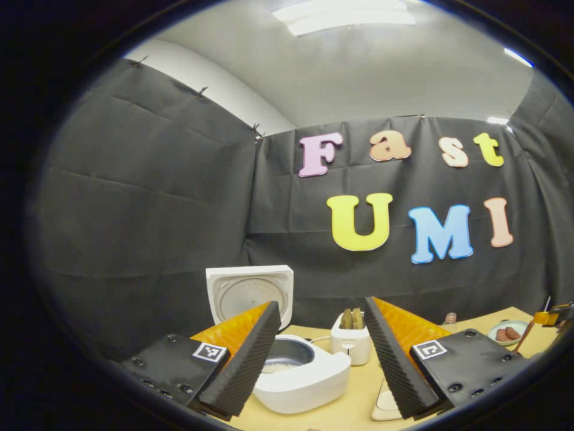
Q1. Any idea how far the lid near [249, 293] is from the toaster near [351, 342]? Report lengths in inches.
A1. 14.2 inches

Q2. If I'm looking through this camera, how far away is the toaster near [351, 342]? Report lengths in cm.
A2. 44.8 centimetres

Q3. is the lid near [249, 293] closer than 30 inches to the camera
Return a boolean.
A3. True

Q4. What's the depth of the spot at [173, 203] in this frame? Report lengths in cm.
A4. 81.6 centimetres

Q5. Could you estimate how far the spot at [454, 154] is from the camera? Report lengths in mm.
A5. 734 millimetres

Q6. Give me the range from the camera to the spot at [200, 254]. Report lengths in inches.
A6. 35.9 inches

